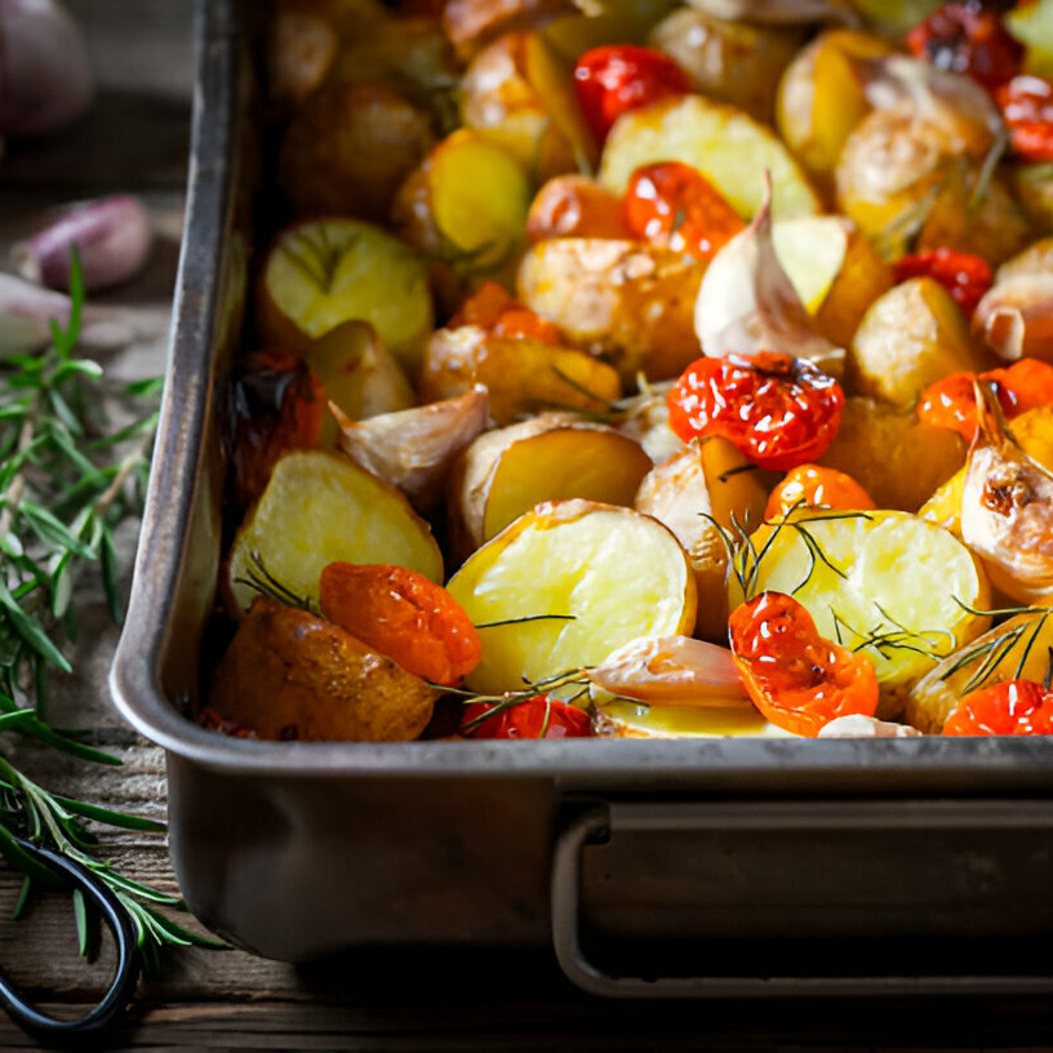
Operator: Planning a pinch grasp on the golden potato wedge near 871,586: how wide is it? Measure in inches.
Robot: The golden potato wedge near 871,586: about 1.8 inches.
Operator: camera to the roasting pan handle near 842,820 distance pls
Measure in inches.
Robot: 14.0 inches, roughly.
